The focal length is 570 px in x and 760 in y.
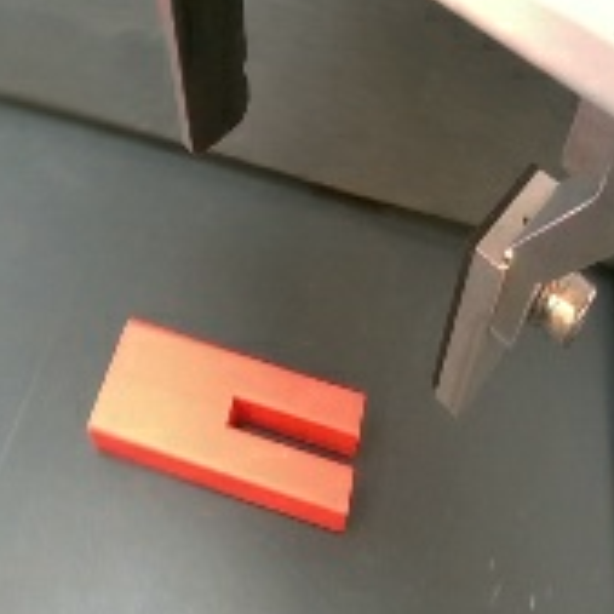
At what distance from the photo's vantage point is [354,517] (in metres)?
0.22

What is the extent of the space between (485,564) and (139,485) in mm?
135

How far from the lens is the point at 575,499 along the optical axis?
22.9 cm

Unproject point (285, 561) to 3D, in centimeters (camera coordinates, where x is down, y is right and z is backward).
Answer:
(7.1, -0.8, -20.8)

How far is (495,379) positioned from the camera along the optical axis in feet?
0.83

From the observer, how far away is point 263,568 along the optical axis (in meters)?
0.21

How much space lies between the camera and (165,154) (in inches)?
11.83

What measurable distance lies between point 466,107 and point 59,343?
20.3 centimetres

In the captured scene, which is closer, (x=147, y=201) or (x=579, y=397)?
(x=579, y=397)

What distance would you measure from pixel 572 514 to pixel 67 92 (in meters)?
0.28

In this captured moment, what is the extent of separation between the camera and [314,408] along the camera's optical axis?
0.22 m

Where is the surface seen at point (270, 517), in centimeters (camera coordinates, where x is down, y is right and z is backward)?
(6.1, -1.4, -21.5)

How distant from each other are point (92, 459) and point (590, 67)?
20.4cm

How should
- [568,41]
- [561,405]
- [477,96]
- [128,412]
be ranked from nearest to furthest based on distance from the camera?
[568,41] → [128,412] → [561,405] → [477,96]

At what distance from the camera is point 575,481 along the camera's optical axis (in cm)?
23.3

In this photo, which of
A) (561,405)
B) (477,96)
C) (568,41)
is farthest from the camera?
(477,96)

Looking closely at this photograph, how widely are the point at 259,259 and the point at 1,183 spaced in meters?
0.13

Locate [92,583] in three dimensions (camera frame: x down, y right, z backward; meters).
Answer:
(0.075, -0.077, -0.199)

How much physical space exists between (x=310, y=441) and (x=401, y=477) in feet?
0.13

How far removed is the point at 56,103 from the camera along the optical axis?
300 mm

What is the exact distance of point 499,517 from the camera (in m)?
0.22

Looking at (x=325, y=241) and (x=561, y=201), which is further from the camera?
(x=325, y=241)

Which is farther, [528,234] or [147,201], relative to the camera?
[147,201]
